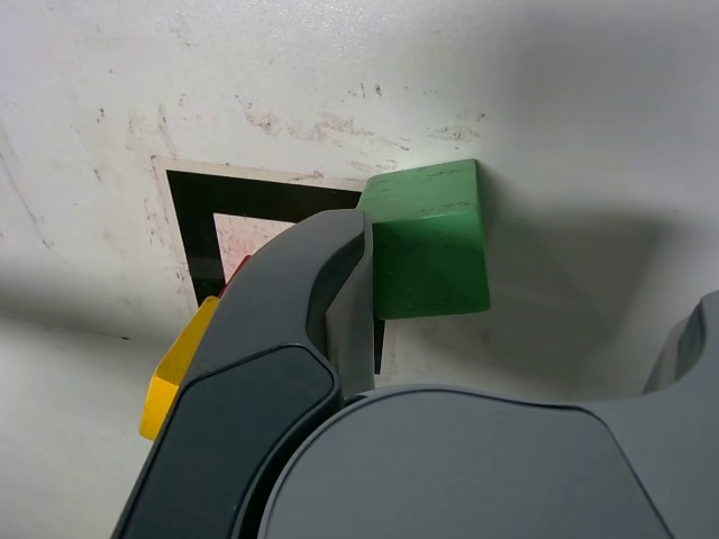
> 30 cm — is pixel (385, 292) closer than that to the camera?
yes
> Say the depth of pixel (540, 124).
about 14.5 cm
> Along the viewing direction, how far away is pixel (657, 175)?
about 14.8 cm
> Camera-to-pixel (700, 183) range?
about 14.7 cm
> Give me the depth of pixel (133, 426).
about 31.8 cm
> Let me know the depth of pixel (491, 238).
about 17.4 cm
